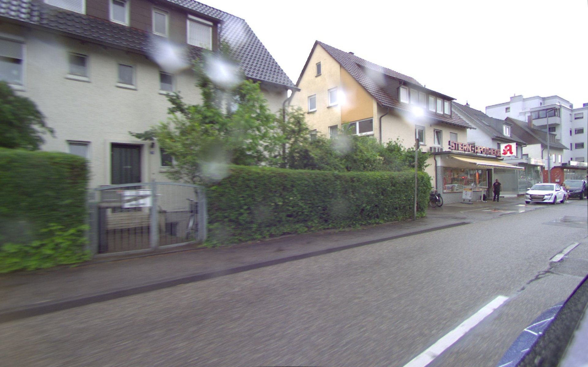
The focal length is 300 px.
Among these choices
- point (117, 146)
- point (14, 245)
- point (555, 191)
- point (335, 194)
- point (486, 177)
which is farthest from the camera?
point (486, 177)

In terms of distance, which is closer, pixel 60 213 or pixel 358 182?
pixel 60 213

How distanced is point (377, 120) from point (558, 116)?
55525 mm

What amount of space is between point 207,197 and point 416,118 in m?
18.9

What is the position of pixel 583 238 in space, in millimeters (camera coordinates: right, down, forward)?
(8011, 1527, 8286)

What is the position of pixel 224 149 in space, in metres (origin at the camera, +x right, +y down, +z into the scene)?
(-1.59, -0.72, 7.38)

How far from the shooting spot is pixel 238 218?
22.5ft

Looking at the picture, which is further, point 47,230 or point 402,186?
point 402,186

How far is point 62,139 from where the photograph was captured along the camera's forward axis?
9091 mm

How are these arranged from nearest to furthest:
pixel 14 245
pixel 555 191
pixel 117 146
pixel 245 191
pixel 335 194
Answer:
pixel 14 245, pixel 245 191, pixel 335 194, pixel 117 146, pixel 555 191

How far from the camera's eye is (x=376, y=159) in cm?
1231

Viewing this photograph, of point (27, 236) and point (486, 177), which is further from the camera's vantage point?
point (486, 177)

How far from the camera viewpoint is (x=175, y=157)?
681 centimetres

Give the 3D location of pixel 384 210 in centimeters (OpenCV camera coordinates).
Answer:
(321, 100, 1033)

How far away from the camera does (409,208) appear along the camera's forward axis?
1139 centimetres

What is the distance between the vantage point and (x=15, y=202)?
452 centimetres

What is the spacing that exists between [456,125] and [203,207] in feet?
82.1

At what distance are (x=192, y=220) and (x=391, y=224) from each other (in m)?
6.58

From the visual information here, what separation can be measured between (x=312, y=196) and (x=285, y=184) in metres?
1.07

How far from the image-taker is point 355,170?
11.3m

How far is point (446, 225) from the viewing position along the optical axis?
10106 mm

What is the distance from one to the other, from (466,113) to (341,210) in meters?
30.3

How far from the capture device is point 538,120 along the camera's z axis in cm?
5641
